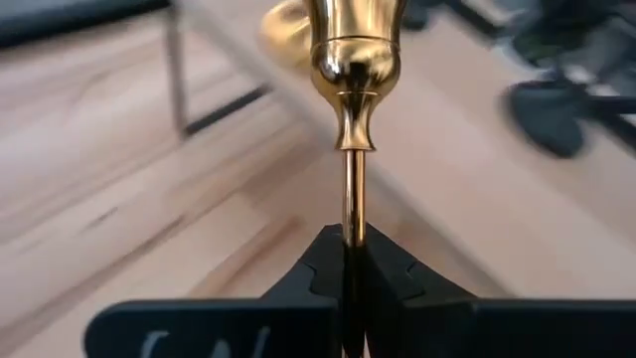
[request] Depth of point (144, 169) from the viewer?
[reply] 28.9cm
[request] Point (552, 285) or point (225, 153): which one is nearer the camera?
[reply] point (552, 285)
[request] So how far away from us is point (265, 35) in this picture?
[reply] 20.3cm
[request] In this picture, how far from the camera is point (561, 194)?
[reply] 22.2cm
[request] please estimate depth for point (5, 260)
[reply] 22.5cm
